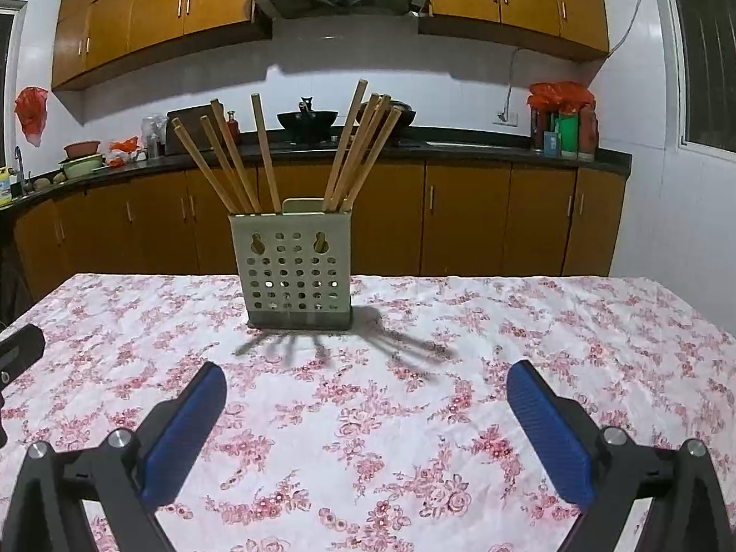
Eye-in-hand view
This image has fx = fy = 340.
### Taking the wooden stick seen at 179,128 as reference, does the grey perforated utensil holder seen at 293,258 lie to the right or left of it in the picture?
right

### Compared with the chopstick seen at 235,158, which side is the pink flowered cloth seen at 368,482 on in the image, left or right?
right

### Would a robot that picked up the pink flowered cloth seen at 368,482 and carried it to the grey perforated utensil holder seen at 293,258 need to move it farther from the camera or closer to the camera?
farther

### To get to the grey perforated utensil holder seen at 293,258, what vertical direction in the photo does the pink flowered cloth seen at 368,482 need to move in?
up

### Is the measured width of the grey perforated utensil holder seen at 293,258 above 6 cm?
yep

